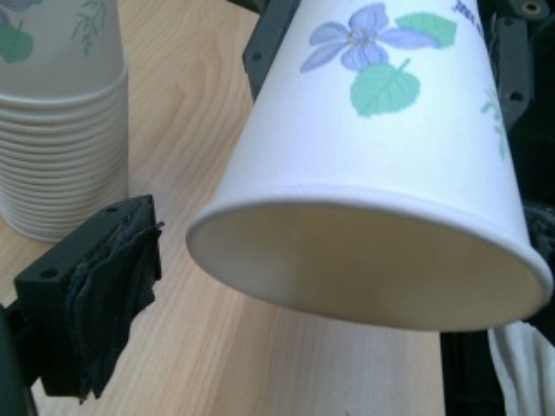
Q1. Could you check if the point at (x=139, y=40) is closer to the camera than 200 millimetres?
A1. no

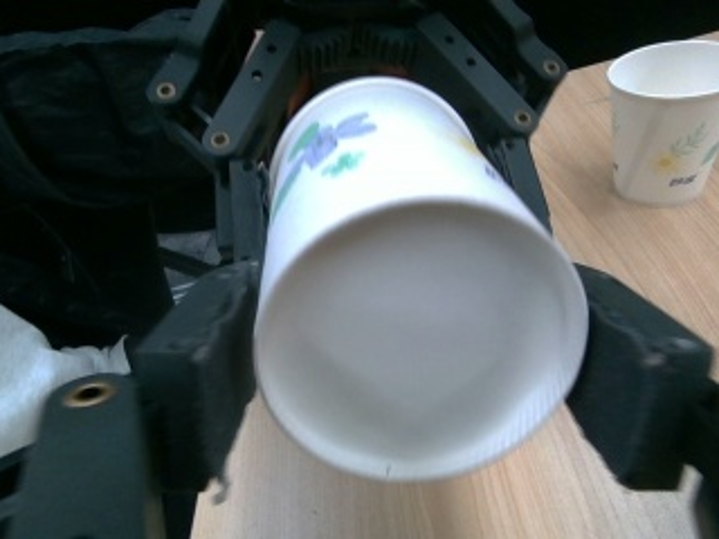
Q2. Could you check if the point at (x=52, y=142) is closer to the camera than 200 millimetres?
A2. no

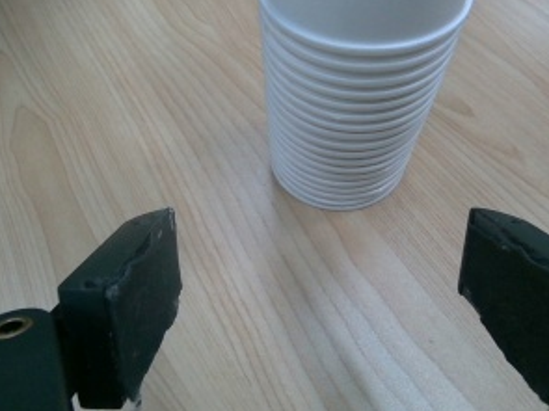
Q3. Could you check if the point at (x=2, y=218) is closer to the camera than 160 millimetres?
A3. no

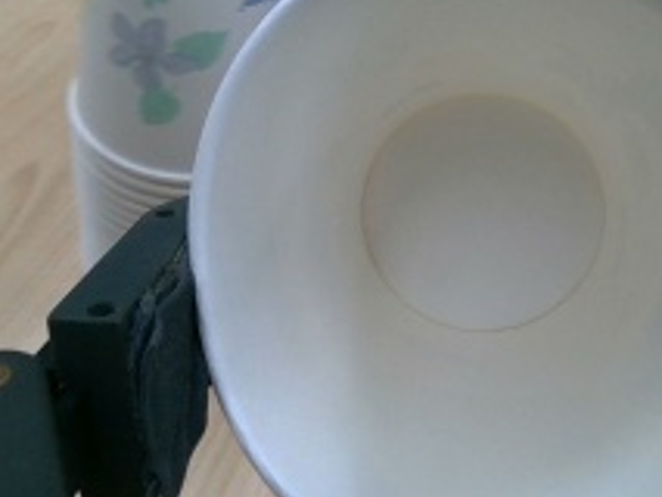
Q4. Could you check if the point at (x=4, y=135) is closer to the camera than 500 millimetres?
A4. yes

